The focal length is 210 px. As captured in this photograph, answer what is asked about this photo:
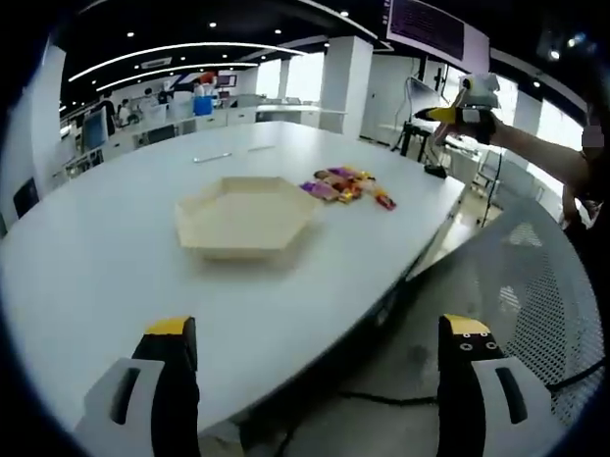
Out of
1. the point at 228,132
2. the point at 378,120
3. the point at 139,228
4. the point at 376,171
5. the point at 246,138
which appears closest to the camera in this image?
the point at 139,228

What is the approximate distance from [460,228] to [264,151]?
82.85 inches

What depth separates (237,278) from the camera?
0.218 meters

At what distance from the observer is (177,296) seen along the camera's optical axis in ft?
0.607

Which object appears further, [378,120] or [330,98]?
[378,120]

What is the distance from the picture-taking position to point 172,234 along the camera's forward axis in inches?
10.43

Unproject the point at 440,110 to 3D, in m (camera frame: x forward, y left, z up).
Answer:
(0.221, -0.199, 0.177)

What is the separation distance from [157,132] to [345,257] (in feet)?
11.282

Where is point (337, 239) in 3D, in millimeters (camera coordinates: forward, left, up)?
(286, -46, -16)

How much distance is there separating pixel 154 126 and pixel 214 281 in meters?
2.420

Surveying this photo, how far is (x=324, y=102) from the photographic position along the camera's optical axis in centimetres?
395.5

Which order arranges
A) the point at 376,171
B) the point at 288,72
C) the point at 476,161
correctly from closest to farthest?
the point at 376,171 < the point at 476,161 < the point at 288,72

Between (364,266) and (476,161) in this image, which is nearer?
(364,266)

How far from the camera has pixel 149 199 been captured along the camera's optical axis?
1.135 feet

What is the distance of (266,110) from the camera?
2.512 meters

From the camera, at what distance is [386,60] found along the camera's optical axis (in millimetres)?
3348

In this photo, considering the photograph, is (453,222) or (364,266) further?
(453,222)

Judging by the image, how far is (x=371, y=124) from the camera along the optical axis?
173.62 inches

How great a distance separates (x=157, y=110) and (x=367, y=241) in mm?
2480

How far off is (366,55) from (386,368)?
5019 mm

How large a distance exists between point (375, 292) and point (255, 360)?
0.144 m

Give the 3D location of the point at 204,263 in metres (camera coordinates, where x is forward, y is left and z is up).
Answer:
(0.230, 0.124, -0.042)

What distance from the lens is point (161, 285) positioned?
0.631 feet
